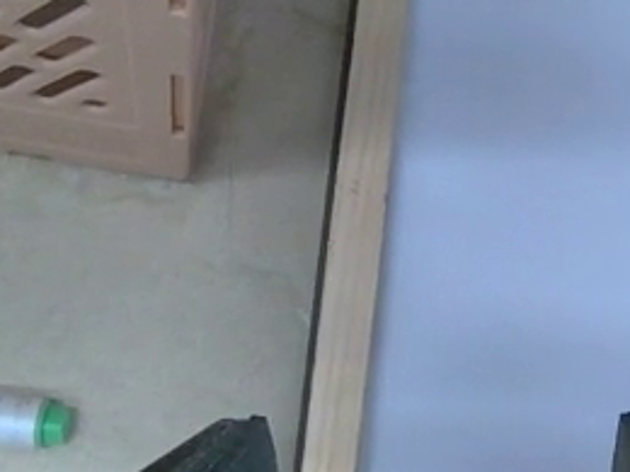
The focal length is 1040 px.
How far away from the viewer does the spot at pixel [401, 313] sit?
12.1 inches

How far away from the viewer does the spot at pixel [83, 274] sit?
11.9 inches

How far away from the viewer does the spot at pixel [493, 185] sit?
12.6 inches

How far away from the viewer does the spot at pixel [279, 315] sit?
12.0 inches

How far away from the viewer does the spot at pixel [318, 47] sit?
12.7 inches

How far away from the viewer does the spot at pixel [362, 248] sit?
11.5 inches

Tell me how far into the scene the spot at pixel [570, 245] sits, measured from the camera.
12.5 inches

